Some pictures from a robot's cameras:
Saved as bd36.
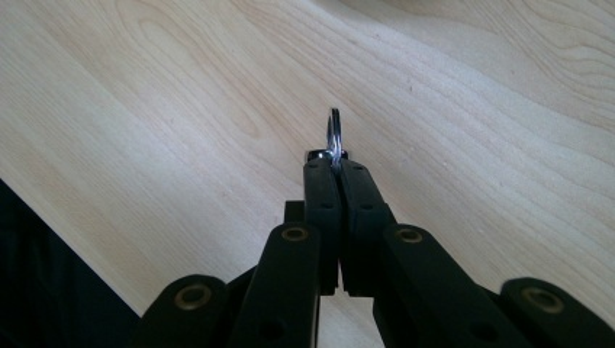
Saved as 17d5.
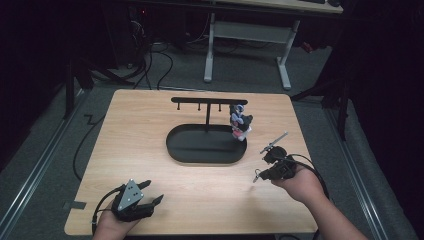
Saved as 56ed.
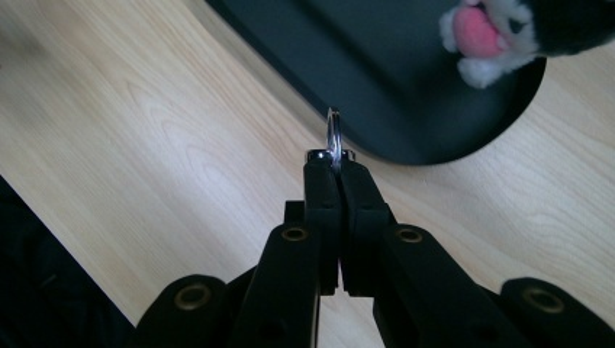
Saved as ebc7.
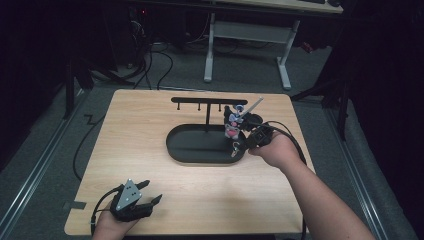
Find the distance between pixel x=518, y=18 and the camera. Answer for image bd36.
17.5 cm
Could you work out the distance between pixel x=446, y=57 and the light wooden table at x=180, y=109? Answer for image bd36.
15.9 cm
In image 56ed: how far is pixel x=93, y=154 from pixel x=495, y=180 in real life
32.2 cm
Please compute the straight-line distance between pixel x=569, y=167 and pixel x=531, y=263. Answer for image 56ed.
7.4 cm
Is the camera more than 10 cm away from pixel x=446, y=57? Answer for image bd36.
yes
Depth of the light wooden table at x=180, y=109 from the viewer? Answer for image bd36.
19.3 cm
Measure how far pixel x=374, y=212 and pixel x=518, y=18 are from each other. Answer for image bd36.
17.1 cm
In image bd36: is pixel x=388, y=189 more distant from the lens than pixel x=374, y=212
yes
